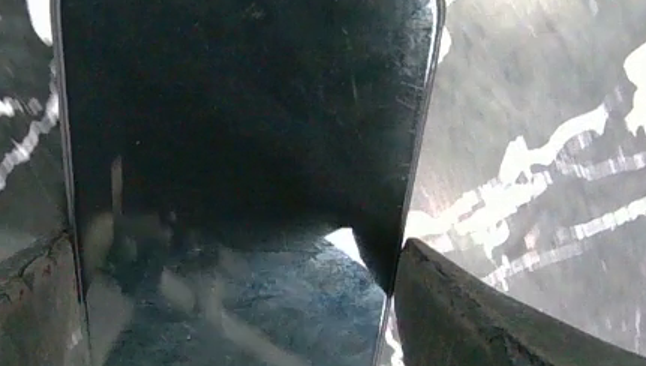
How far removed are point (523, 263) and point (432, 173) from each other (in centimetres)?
4.2

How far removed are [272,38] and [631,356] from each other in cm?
7.4

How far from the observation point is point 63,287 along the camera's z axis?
129 millimetres

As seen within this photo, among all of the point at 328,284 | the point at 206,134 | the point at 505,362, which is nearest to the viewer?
the point at 505,362

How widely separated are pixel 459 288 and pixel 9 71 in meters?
0.093

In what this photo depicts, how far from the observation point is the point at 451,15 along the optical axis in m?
0.132

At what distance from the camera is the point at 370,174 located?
0.437ft

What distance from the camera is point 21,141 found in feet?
0.427

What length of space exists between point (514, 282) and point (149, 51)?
0.117m

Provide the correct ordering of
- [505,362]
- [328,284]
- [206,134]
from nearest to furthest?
[505,362] → [206,134] → [328,284]

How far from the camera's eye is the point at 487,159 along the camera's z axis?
155mm

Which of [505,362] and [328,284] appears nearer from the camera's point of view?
[505,362]

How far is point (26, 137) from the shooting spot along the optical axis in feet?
0.427

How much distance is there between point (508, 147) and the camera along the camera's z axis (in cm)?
15.4

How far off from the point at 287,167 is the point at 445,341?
4.4 centimetres

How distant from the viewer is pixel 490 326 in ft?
0.310

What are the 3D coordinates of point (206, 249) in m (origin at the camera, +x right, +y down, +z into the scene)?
(-0.025, 0.014, 0.137)

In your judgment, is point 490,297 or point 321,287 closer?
point 490,297

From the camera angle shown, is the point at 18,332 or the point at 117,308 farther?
the point at 117,308

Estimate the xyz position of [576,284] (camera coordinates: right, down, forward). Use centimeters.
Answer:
(6.8, 2.7, 18.5)

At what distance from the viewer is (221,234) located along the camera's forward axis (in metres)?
0.136

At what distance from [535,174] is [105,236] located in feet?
0.329

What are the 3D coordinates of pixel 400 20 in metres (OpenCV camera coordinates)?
(0.014, -0.029, 0.119)
